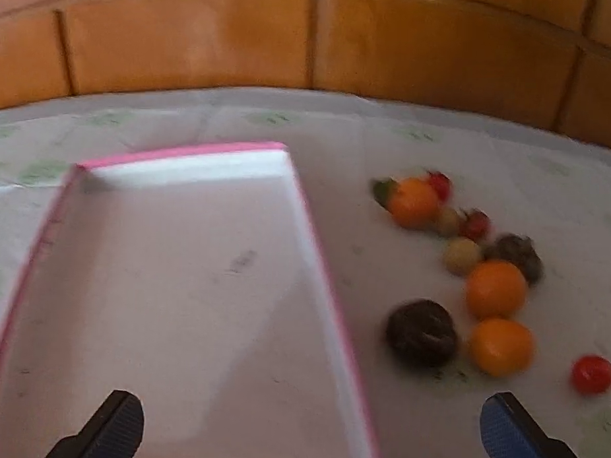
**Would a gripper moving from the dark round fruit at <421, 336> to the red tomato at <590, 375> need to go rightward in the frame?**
yes

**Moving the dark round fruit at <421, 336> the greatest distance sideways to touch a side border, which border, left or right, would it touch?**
left

